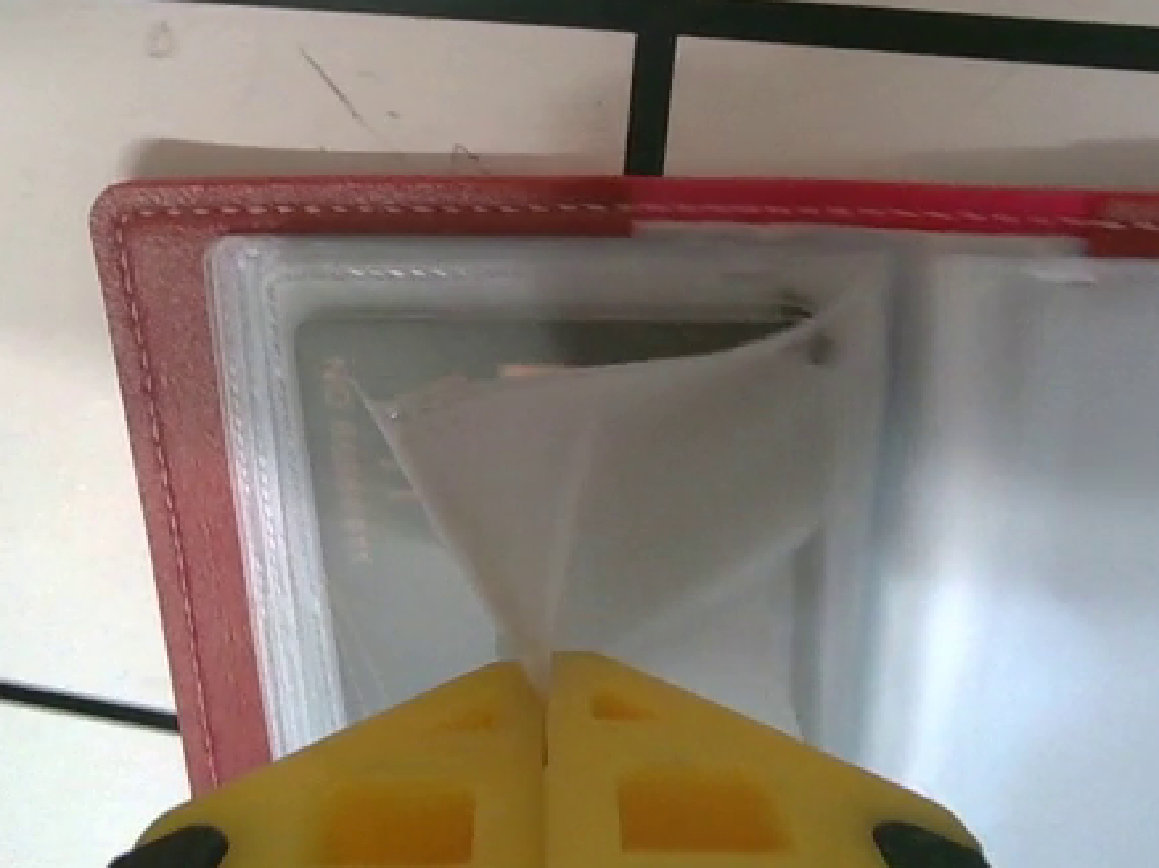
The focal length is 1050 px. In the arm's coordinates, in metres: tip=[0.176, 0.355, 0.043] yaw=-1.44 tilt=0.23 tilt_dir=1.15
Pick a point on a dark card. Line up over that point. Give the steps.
Dark card: pixel (469, 350)
Where the gripper would land: (582, 579)
Offset right in the picture ≈ -0.013 m
Offset up in the picture ≈ 0.024 m
Picture right, in the arm's axes = (cos(yaw), sin(yaw)) = (cos(-1.44), sin(-1.44)) = (0.130, -0.991)
Picture up, in the arm's axes = (-sin(yaw), cos(yaw)) = (0.991, 0.130)
Move = offset right * picture right + offset up * picture up = -0.013 * (0.130, -0.991) + 0.024 * (0.991, 0.130) = (0.022, 0.016) m
Target = tip + move = (0.176, 0.355) + (0.022, 0.016) = (0.198, 0.371) m
Distance to move = sqrt(0.022^2 + 0.016^2) = 0.027 m
Already lined up (within 0.02 m)? 0.027 >= 0.02, so no
